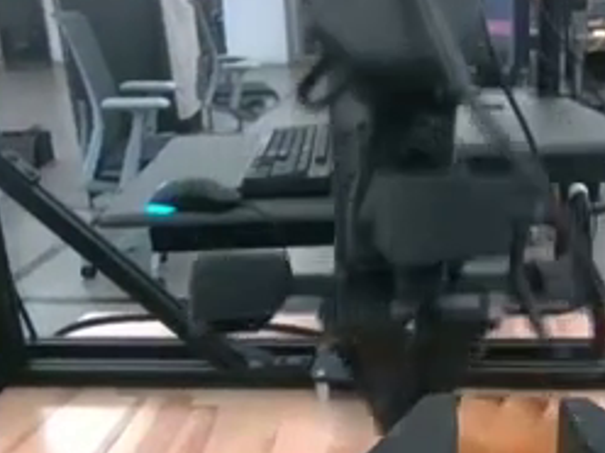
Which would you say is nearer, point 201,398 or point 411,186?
point 411,186

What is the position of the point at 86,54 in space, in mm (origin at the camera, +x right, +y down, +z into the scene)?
(-845, -684, 3447)

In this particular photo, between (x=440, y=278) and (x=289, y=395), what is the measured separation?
16.40 inches

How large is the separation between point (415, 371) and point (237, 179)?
33.49 inches

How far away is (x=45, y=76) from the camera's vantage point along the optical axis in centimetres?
486.8

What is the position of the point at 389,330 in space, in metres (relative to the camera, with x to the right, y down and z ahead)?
(0.038, 0.045, 0.340)

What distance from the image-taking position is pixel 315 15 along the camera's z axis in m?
0.30

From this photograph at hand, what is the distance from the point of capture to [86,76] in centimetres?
339.8

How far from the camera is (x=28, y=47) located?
4857mm

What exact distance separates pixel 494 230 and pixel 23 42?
4901mm

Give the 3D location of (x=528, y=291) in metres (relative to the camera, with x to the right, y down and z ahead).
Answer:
(0.105, 0.030, 0.356)

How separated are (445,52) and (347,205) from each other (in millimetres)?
81

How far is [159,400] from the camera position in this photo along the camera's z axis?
0.74 m

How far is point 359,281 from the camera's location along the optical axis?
0.35m

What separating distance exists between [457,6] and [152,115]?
125.73 inches

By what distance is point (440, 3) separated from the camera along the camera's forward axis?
0.31 m

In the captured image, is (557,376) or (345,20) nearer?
(345,20)

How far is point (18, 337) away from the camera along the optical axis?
778mm

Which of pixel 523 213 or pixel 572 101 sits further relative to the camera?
pixel 572 101

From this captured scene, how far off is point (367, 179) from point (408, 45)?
2.56 inches

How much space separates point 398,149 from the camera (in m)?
0.34

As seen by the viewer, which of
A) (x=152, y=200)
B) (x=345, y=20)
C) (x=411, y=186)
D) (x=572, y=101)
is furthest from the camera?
(x=572, y=101)

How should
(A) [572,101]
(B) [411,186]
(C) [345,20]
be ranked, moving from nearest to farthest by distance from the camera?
(C) [345,20]
(B) [411,186]
(A) [572,101]
